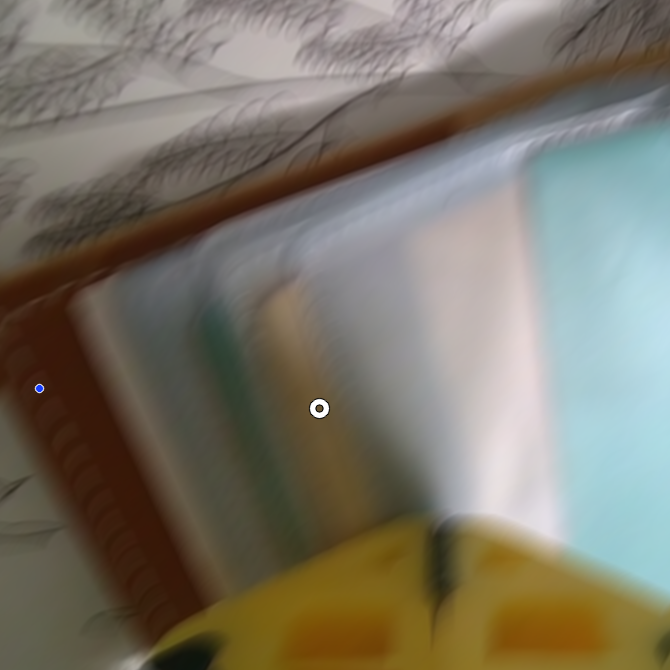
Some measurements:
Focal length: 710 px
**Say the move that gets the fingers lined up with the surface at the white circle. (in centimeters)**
1.4 centimeters left; 2.6 centimeters up

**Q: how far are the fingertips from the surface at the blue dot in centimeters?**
approx. 5.3 centimeters

